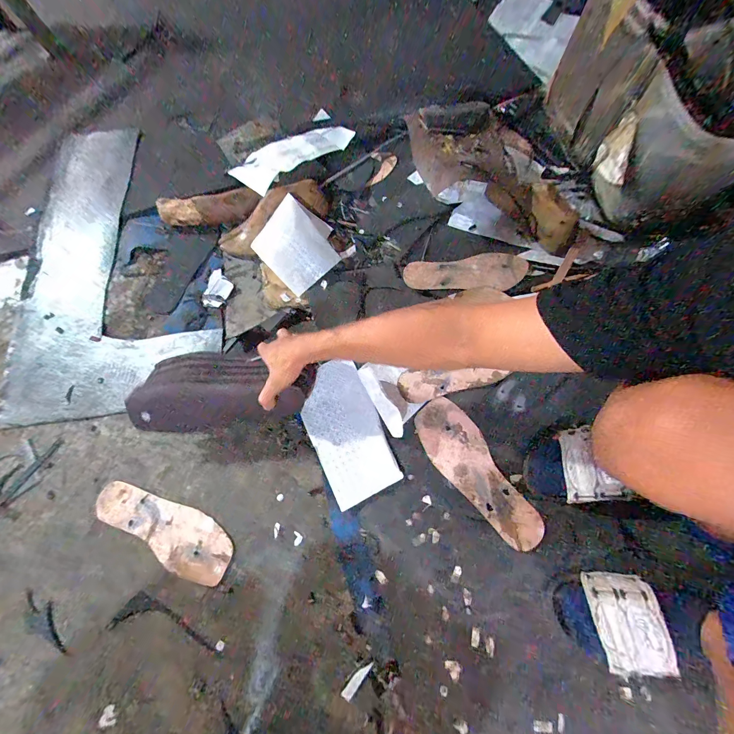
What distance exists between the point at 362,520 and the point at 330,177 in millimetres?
706

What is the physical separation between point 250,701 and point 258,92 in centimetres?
115.4

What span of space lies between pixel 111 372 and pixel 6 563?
336mm

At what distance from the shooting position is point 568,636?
452mm

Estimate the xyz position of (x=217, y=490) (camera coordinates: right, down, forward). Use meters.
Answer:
(-0.257, 0.212, 0.550)

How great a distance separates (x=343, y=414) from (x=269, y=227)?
0.39 m

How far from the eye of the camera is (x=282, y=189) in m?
0.65

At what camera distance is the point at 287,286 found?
0.63 m

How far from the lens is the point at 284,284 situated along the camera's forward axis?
25.27 inches

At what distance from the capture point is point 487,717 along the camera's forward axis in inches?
17.65

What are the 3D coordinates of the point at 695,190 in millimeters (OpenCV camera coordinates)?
(539, -290, 526)

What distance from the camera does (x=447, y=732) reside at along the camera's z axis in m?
0.45

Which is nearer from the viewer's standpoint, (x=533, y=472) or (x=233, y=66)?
(x=533, y=472)

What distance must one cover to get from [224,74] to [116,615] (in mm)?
1069

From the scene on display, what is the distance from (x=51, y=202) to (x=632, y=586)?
4.208ft

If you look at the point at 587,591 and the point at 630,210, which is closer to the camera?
the point at 587,591

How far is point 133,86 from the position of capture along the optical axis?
73.2cm

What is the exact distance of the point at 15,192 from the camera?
0.72 metres

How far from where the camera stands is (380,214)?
27.81 inches

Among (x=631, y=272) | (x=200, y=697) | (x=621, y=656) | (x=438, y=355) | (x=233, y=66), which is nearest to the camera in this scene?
(x=438, y=355)

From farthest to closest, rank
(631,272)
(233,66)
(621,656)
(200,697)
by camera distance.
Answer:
(233,66) > (631,272) > (200,697) > (621,656)

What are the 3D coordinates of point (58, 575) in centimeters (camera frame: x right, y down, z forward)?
(-49.3, 33.3, 51.2)

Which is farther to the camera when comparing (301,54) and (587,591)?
(301,54)
